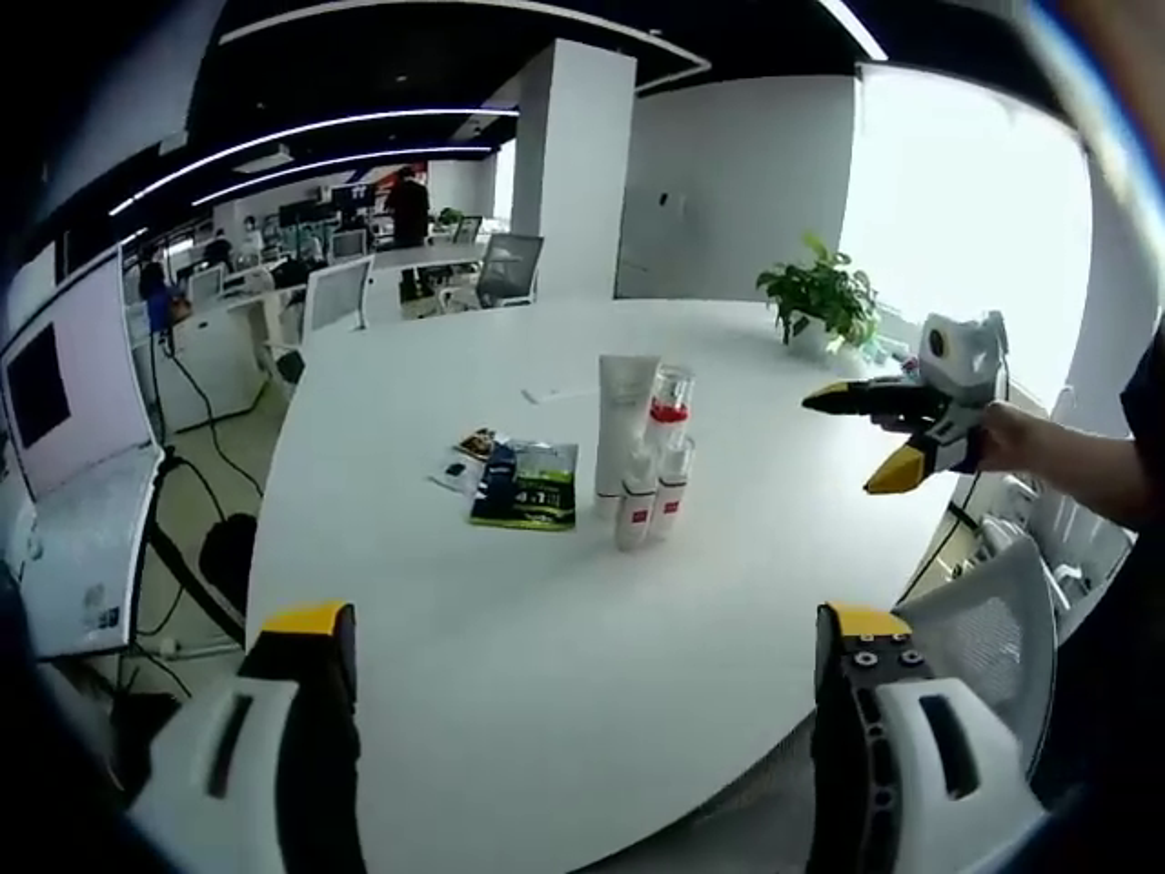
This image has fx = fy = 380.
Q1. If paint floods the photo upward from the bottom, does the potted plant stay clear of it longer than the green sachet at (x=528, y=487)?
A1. Yes.

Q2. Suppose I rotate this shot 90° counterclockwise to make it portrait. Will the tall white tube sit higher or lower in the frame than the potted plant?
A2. Lower.

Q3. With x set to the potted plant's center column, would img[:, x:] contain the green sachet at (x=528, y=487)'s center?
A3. No.

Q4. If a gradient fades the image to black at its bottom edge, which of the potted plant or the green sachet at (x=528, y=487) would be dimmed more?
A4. The green sachet.

